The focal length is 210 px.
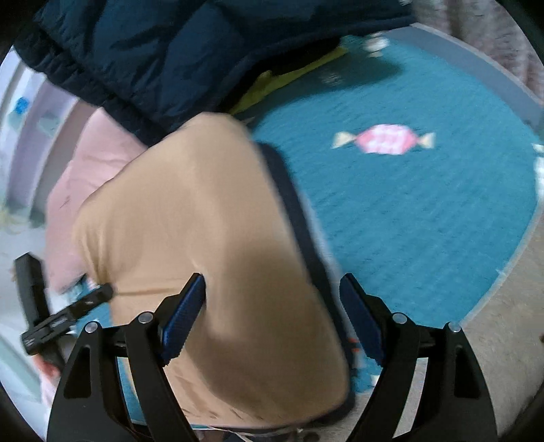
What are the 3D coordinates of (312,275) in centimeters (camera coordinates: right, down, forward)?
(4.8, 6.4, 24.5)

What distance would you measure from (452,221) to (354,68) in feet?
1.230

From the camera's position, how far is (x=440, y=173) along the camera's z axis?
0.695ft

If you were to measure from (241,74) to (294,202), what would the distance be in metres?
0.226

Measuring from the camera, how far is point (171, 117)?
0.258m

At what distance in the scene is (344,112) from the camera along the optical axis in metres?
0.311

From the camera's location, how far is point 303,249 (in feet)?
0.858

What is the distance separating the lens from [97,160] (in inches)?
13.73

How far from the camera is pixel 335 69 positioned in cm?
36.3

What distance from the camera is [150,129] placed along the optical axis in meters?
0.281

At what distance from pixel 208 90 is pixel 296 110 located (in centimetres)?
18.0

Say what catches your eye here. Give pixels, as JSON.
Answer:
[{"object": "tan jacket", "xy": [211, 245]}]

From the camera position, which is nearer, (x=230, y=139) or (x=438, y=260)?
(x=230, y=139)

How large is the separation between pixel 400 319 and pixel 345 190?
22.2cm

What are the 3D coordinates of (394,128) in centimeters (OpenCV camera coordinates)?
(19.0, -14.8, 26.3)

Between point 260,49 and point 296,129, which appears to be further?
point 296,129

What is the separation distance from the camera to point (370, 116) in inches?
11.31

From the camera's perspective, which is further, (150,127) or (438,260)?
(150,127)
